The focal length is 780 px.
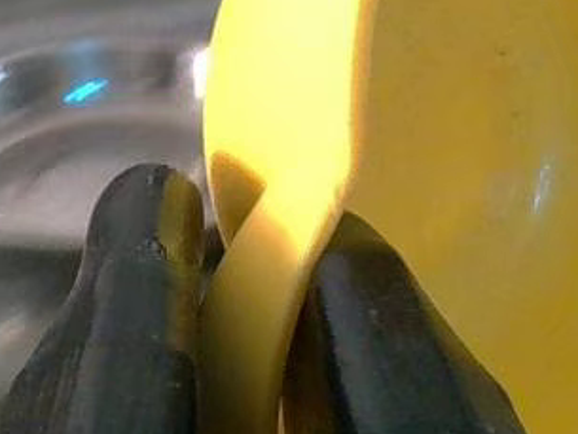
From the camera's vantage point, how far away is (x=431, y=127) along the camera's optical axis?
165mm

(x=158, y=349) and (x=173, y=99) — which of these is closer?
(x=158, y=349)

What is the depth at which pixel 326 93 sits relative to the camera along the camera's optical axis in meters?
0.076

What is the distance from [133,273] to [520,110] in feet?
0.413

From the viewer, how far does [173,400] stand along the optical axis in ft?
0.202

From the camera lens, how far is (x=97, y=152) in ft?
0.995

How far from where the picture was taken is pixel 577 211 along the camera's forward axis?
174 mm

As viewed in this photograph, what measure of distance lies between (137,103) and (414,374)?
0.922 ft

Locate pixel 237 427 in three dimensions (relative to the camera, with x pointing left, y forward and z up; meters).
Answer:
(0.005, 0.077, -0.021)

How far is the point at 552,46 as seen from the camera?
17.2cm

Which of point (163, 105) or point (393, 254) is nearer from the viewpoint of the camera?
point (393, 254)

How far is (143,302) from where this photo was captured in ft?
0.218

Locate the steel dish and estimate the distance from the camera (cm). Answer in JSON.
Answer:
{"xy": [46, 141], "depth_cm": 30.4}

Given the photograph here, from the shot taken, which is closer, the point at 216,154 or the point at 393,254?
the point at 393,254

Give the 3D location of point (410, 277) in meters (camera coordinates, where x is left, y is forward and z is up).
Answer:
(-0.011, 0.074, -0.005)

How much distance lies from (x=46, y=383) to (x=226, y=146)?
0.150 feet

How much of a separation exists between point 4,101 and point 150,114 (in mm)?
62

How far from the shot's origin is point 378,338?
0.068m
